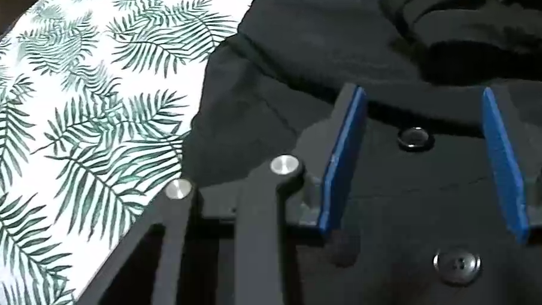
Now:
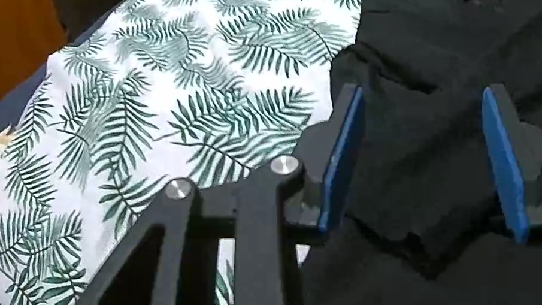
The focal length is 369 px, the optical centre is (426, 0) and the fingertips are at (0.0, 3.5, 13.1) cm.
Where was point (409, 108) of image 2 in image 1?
[293, 107]
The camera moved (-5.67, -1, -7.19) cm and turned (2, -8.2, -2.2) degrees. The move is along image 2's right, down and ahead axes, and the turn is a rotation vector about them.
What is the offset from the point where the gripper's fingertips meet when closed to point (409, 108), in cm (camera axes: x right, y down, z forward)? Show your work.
Same point in image 1: (293, 107)
Lens distortion: too large to triangulate
Depth ≈ 32.1 cm
Right of the camera ≈ -1.5 cm
Down from the camera ≈ 9.8 cm
Offset = (right, down, depth) - fingertips = (-1.5, 9.8, 32.1) - (0.0, 3.5, 13.1) = (-1.5, 6.3, 19.0) cm
Would closing now pinch that exact spot? no
